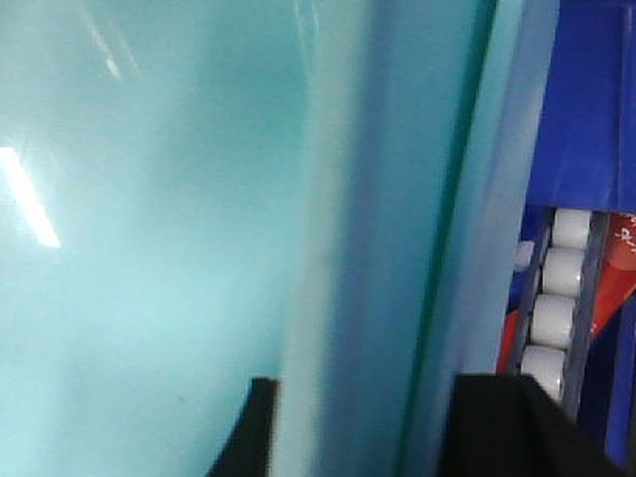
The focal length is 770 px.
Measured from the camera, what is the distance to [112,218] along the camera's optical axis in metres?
0.224

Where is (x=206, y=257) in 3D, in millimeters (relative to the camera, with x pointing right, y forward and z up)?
(-31, 219, -5)

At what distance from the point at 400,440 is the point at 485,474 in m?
0.011

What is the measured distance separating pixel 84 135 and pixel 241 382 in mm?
83

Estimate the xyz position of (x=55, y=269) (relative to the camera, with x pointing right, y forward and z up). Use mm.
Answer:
(-73, 225, -9)

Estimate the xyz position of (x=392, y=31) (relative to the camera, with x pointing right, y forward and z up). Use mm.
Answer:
(7, 75, 20)

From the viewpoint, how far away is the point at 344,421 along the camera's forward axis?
3.00 inches

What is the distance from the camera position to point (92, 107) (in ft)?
0.737

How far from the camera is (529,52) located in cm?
13.4

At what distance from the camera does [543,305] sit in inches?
17.88

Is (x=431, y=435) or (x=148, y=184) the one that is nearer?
(x=431, y=435)

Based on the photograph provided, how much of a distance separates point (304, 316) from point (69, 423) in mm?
169

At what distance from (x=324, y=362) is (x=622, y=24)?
29.2 centimetres

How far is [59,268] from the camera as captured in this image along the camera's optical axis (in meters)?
0.225

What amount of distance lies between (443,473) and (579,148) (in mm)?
341

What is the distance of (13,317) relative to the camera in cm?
22.6

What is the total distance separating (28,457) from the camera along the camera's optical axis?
0.739ft

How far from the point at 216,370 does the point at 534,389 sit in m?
0.130

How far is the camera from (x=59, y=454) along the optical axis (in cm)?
22.4

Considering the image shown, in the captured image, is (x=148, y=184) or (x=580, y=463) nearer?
(x=580, y=463)
